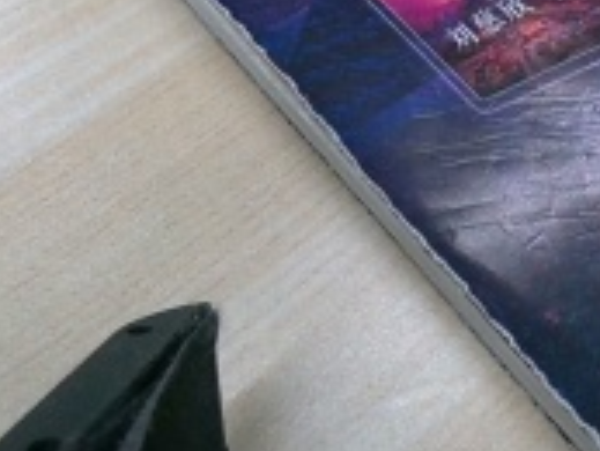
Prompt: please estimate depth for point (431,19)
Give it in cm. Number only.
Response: 13.3

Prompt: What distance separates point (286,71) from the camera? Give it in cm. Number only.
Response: 13.0

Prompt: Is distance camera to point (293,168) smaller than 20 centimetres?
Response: Yep.

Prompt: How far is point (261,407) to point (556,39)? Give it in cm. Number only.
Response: 7.9

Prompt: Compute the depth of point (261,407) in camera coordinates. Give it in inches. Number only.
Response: 4.4

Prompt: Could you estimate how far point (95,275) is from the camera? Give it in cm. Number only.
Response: 12.6

